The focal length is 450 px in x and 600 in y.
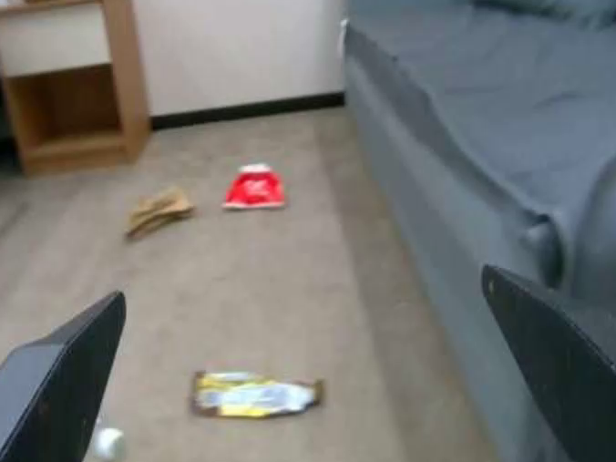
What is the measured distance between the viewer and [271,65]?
181.7cm

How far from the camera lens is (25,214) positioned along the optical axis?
4.216ft

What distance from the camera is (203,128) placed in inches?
70.84

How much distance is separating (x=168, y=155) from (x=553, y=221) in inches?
55.05

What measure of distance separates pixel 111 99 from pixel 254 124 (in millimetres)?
562

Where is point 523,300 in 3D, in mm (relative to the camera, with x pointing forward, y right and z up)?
(115, 53, -13)

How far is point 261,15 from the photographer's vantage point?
5.752 ft

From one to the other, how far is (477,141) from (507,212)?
117mm

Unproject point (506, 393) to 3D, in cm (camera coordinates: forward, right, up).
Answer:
(52.7, 22.4, -13.9)

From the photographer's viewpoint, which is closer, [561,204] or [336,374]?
[561,204]

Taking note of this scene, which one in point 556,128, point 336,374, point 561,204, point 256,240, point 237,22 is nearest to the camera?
point 561,204

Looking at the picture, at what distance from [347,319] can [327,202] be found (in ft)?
1.387

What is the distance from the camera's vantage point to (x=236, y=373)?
737 mm

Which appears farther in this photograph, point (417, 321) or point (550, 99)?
point (417, 321)

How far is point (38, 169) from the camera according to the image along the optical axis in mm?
1536

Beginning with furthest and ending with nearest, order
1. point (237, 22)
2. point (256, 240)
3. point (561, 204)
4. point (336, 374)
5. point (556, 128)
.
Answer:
point (237, 22), point (256, 240), point (336, 374), point (556, 128), point (561, 204)

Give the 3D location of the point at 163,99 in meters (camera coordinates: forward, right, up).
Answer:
(1.807, -0.595, 0.405)

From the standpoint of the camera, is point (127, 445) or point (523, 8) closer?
point (127, 445)

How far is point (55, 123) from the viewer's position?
5.575 feet

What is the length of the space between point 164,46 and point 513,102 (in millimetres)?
1456

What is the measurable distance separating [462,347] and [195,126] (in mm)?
1432

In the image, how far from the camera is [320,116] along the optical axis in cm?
180.8

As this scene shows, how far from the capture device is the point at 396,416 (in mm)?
660
